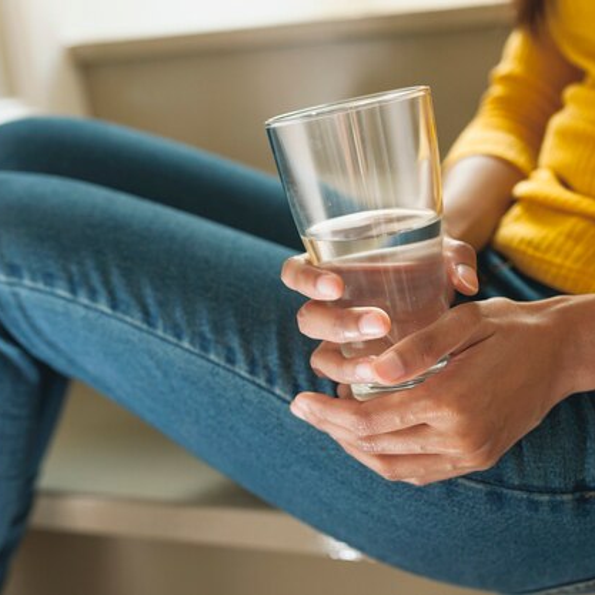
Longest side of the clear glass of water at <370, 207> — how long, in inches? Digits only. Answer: 5.3
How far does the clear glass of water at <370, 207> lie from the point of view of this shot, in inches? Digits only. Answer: 27.8
